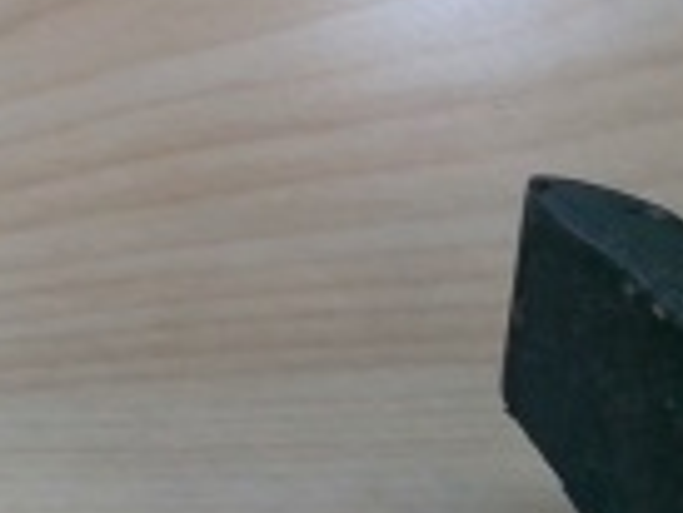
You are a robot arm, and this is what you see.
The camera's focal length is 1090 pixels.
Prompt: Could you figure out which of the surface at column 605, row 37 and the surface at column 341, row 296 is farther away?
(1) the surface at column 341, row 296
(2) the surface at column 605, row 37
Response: (2)

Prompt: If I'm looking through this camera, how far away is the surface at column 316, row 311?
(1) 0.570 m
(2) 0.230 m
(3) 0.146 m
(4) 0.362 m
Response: (3)

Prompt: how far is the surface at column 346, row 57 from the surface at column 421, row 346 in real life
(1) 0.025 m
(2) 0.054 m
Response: (2)

